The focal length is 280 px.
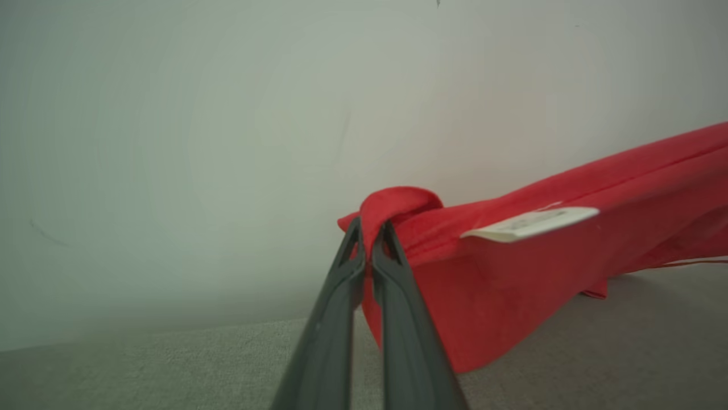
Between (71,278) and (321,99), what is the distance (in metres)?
0.32

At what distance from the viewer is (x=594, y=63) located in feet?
0.94

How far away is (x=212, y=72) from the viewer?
0.749 ft

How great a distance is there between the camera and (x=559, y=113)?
30.2cm

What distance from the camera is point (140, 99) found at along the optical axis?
227 mm

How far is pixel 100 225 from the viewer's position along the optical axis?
0.862 ft

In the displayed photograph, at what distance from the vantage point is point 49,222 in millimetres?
252

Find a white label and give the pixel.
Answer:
(529, 224)

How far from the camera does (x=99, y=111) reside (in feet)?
0.73

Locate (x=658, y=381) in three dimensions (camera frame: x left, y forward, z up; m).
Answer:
(-0.198, 0.167, -0.120)

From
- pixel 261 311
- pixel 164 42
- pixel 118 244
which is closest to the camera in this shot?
pixel 164 42

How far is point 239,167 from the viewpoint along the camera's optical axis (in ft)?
0.87

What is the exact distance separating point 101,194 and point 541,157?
1.507 feet

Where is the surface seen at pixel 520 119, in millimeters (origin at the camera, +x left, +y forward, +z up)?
(-172, 296, 86)

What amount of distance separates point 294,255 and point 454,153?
208 mm

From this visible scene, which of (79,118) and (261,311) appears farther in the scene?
(261,311)

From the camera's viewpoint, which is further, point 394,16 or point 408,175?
point 408,175

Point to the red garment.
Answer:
[512,285]

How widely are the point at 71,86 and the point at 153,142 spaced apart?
0.233ft
